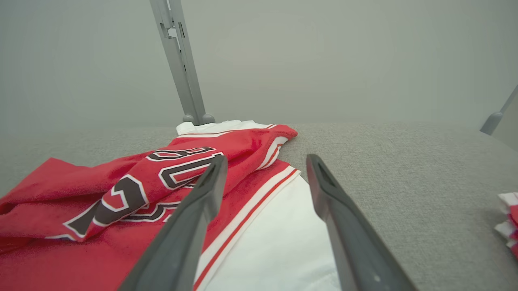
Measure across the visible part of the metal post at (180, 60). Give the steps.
Physical size ≈ 7.5 cm
Edge pixels: (168, 64), (193, 58)
Size in the image = √((193 - 168)² + (64 - 58)²) = 26 px
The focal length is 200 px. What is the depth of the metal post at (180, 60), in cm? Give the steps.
Distance from the camera = focal length · physical size / size in the image = 200 · 7.5 / 26 = 57.7 cm
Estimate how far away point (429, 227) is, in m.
0.17
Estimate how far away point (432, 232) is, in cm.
17.0
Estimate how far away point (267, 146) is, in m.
0.22
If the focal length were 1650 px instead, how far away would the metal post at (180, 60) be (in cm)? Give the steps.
Distance from the camera = focal length · physical size / size in the image = 1650 · 7.5 / 26 = 476.0 cm
